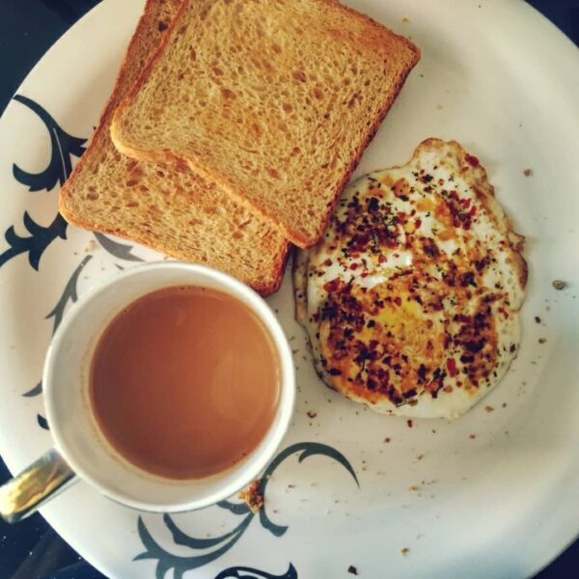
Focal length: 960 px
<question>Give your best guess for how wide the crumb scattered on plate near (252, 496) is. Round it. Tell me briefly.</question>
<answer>roughly 1 cm</answer>
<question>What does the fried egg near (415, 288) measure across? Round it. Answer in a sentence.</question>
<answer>It measures about 9 cm.</answer>
